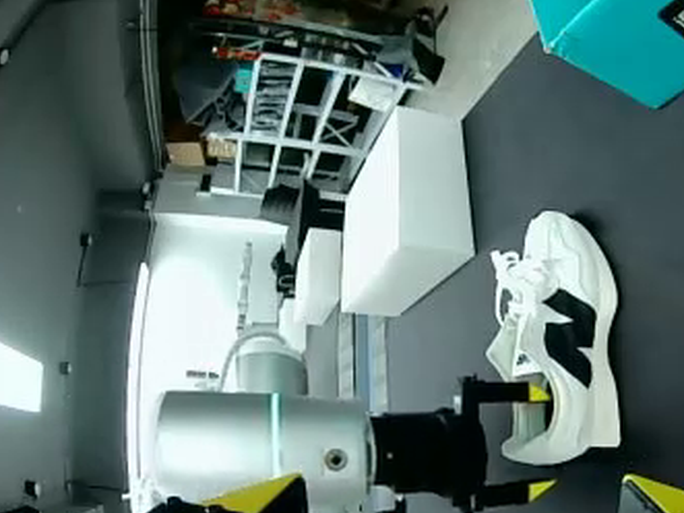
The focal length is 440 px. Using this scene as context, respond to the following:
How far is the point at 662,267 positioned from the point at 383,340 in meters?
0.85

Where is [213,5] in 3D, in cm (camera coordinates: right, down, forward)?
(-117.2, -202.6, 301.7)

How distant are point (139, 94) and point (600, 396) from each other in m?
4.88

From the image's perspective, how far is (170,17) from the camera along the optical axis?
349.7 centimetres

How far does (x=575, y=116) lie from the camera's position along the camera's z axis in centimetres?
49.5

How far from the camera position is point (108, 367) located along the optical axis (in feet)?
14.50

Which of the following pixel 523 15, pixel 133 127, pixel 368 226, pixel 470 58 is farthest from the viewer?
pixel 133 127

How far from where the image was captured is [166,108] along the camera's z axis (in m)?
4.70

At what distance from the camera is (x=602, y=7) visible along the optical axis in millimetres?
268

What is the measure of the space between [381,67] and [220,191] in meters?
2.63

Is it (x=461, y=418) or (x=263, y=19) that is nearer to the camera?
(x=461, y=418)

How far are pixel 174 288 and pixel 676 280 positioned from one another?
16.611 feet

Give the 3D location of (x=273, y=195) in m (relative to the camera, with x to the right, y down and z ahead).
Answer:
(-0.755, -0.662, 4.659)

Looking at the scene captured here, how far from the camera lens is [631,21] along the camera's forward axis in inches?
10.69

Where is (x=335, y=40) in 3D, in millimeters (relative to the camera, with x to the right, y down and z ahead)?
(-153, -1745, 3237)

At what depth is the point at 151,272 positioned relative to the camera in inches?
191.27

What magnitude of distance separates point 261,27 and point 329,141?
1671mm

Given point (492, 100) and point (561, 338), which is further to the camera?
point (492, 100)

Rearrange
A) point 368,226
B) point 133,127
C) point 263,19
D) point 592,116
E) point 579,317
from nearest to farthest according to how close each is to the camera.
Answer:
1. point 579,317
2. point 592,116
3. point 368,226
4. point 263,19
5. point 133,127

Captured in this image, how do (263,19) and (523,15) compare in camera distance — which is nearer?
(523,15)

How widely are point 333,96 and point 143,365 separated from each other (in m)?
3.44

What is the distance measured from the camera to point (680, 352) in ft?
0.97

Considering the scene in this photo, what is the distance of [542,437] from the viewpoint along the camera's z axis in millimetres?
355
